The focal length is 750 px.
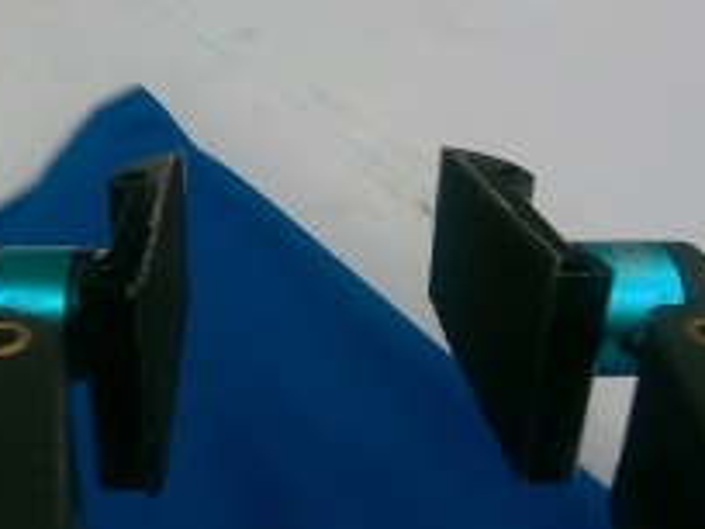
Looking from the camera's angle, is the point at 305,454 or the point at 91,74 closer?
the point at 305,454

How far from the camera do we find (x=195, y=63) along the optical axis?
242mm

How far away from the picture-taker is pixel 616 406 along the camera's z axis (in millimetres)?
179

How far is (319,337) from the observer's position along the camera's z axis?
7.04 inches

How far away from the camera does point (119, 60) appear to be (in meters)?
0.243

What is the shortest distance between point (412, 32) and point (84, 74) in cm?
11.1

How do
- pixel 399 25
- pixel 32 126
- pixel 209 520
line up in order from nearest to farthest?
pixel 209 520
pixel 32 126
pixel 399 25

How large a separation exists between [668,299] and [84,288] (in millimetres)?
61

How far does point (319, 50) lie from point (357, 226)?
0.241ft

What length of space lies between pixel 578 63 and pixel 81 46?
164 millimetres

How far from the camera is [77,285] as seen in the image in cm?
7.9

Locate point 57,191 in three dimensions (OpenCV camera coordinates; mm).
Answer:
(-86, -21, 209)

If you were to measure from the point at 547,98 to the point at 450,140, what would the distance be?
0.034 metres

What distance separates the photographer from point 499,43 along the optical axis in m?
0.248

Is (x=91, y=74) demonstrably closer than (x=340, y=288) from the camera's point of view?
No

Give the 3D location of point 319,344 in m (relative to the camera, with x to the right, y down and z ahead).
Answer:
(-0.008, 0.018, 0.178)

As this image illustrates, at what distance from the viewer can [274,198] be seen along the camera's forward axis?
0.211 meters

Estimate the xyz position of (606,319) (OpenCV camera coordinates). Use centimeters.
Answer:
(2.6, 0.6, 8.2)

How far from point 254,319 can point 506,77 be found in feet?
0.379

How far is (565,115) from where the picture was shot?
0.753 ft

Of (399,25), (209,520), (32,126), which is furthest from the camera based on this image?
(399,25)

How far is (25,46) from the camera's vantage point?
248 millimetres
